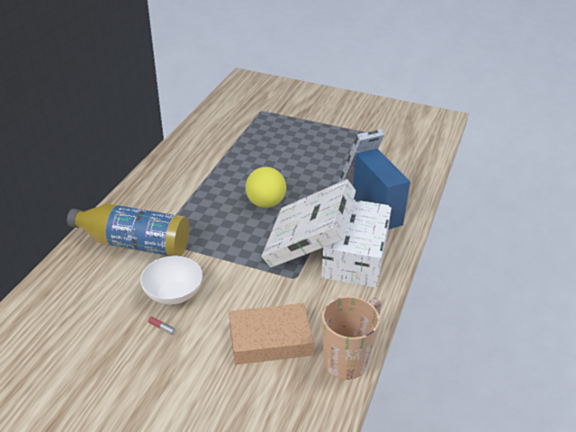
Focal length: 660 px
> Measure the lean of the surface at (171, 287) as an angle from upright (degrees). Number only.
90
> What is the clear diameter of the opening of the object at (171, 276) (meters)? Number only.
0.089
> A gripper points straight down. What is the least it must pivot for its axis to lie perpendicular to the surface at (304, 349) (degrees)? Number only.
90
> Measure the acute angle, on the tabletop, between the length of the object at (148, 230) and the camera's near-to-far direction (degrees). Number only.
77
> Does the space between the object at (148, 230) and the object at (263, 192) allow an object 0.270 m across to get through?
No.
